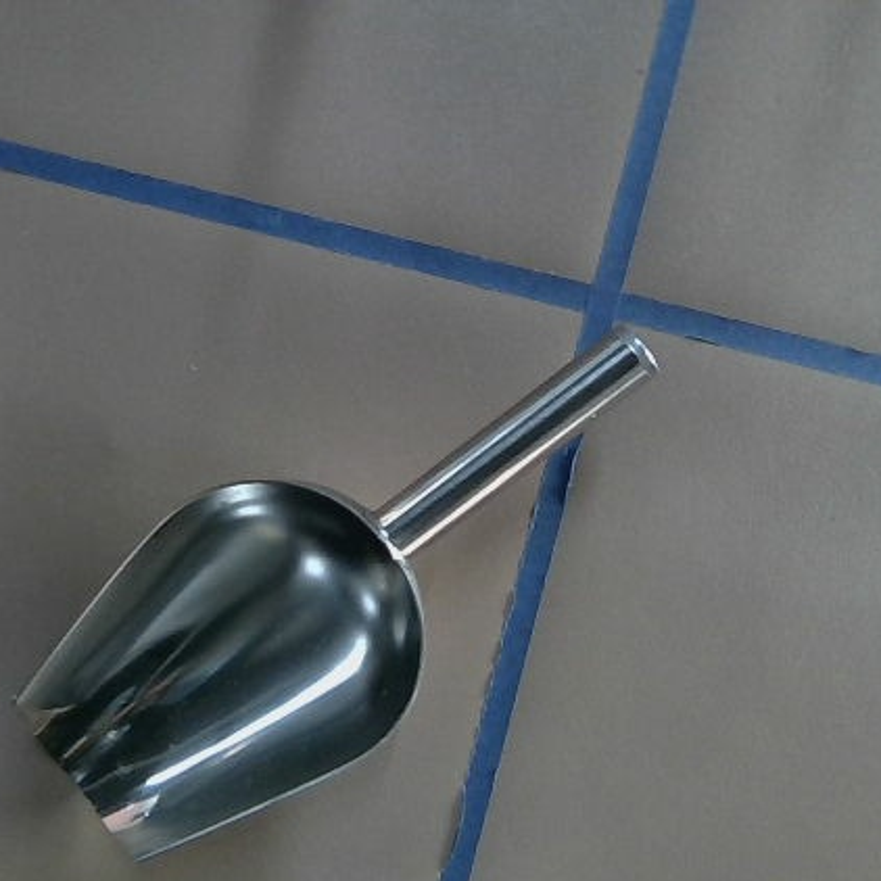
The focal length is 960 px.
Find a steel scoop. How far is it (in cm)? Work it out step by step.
Pixel: (245, 658)
Opposite edges: (76, 778), (645, 351)
Size in the image = √((645 − 76)² + (778 − 351)²) = 711 px
Physical size ≈ 23.2 cm
Depth = focal length × physical size ÷ size in the image = 960 × 23.2 ÷ 711 = 31.3 cm
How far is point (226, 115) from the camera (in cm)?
33.7
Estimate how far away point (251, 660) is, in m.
0.308
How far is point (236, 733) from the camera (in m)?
0.314
